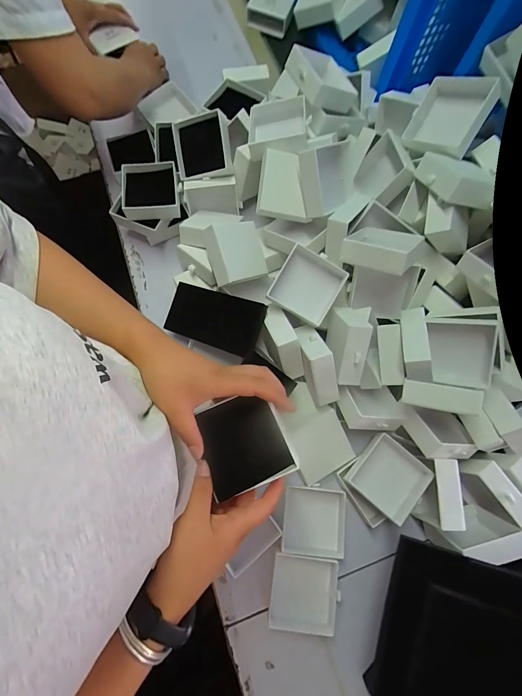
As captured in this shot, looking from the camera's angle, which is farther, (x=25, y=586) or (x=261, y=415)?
(x=261, y=415)

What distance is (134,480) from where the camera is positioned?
21.0cm

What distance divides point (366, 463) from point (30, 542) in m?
0.415

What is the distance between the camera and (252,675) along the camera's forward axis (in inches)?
16.99

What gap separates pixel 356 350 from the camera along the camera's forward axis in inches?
16.50

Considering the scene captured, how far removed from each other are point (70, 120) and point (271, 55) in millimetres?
861

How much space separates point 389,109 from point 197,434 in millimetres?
646

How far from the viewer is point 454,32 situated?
620 millimetres

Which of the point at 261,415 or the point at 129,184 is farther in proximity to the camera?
the point at 129,184

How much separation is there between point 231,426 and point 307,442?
11.8 cm

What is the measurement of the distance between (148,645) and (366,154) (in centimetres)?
68.7

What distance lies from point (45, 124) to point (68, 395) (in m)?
1.549

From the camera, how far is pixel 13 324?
0.173m

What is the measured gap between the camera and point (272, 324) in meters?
0.463

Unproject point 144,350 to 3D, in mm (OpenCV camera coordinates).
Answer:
(-107, 2, 289)

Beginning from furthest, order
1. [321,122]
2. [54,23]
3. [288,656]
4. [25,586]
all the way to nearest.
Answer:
[321,122], [288,656], [54,23], [25,586]

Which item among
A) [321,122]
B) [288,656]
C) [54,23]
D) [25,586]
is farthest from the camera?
[321,122]

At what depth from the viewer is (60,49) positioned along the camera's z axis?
402mm

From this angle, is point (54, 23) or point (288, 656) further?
point (288, 656)

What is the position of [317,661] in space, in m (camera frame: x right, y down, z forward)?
(0.078, 0.432, 0.436)

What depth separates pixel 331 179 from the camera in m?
0.511

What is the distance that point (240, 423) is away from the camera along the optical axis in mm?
471

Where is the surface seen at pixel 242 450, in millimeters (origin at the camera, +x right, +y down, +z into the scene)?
(-28, 150, 465)
